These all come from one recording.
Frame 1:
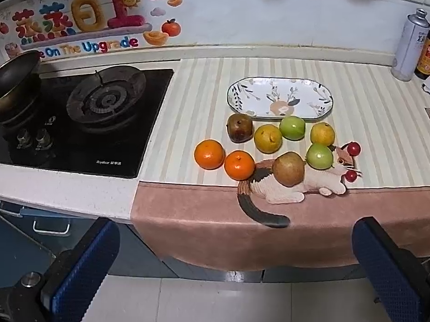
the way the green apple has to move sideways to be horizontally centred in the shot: left.
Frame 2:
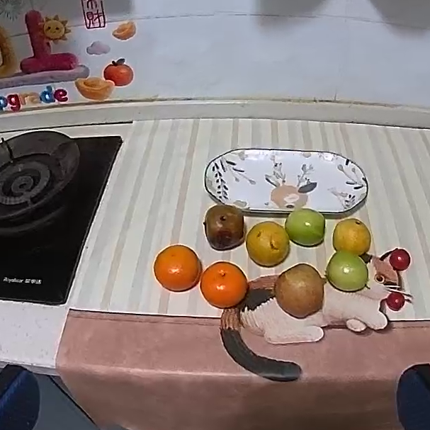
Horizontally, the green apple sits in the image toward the right.
